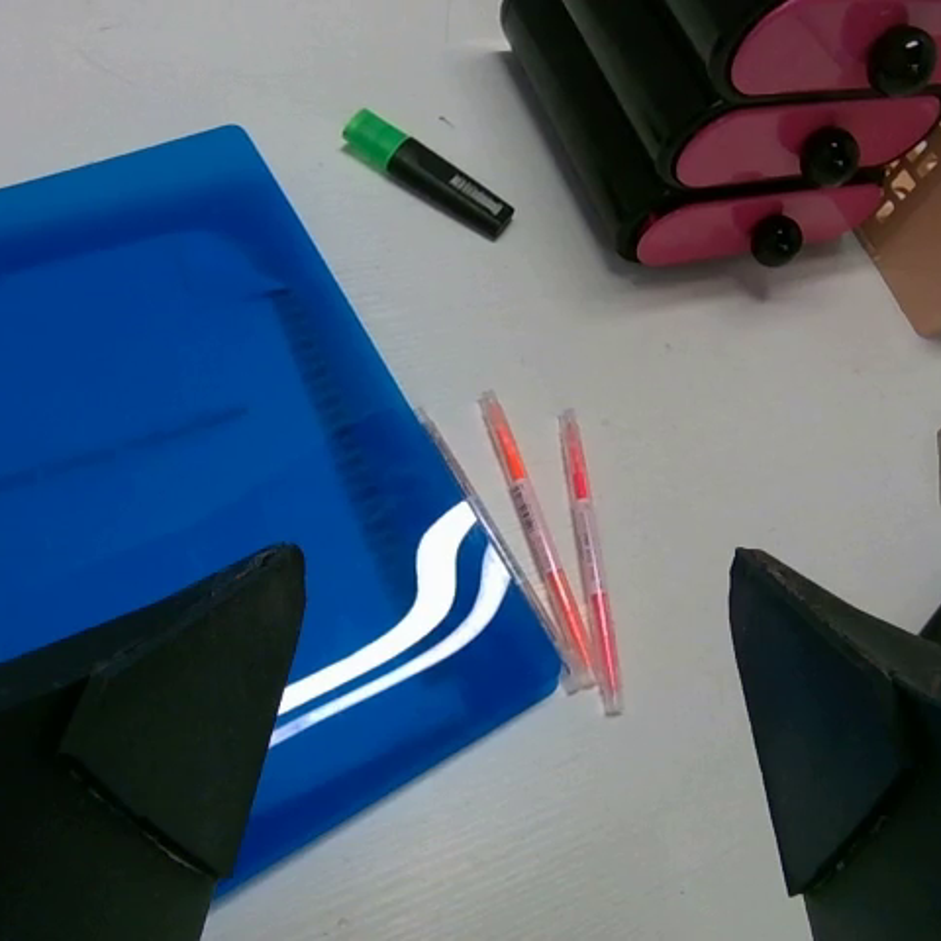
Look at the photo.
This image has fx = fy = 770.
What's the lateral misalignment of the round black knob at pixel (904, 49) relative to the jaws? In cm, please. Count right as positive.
17.1
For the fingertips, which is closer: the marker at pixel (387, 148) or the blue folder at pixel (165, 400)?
blue folder
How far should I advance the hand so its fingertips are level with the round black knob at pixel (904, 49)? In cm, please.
29.4
